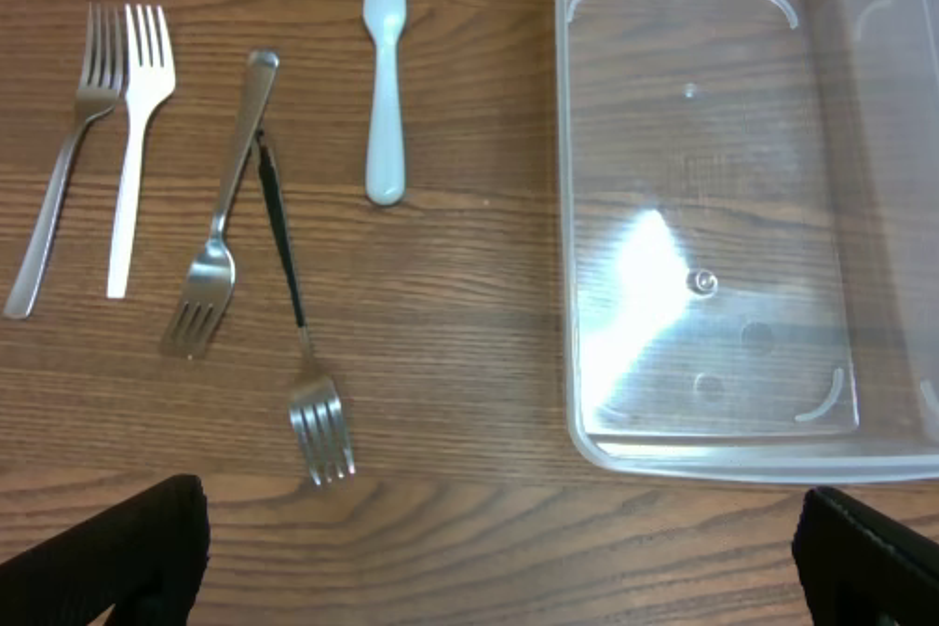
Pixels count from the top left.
After rotating the image 360 degrees, is the light blue plastic fork @ 388,84 on the left or right of the metal fork @ 220,217? -> Right.
Between the black-handled fork @ 304,358 and the image centre, which has the larger pixel x-coordinate, the centre or the object? -> The centre.
Taking image rows numbered from the top, is the row of the light blue plastic fork @ 388,84 minus the row of the black-handled fork @ 304,358 positive or negative? -> Negative.
If you reflected this image in a mirror held along its bottom edge, would the reflection show the light blue plastic fork @ 388,84 to the right or left of the metal fork @ 220,217? -> Right.
Treating the image as a 2D array with row 0 at the bottom, is the black-handled fork @ 304,358 in a lower-numbered row than the light blue plastic fork @ 388,84? -> Yes.
